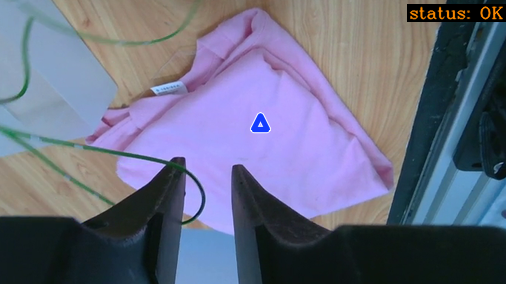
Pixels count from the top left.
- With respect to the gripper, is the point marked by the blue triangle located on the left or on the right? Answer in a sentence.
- Aligning the TCP with the point marked by the blue triangle requires a shift to the right.
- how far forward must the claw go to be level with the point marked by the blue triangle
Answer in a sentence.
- The gripper's remaining advance to be level with the point marked by the blue triangle is 9.6 centimeters.
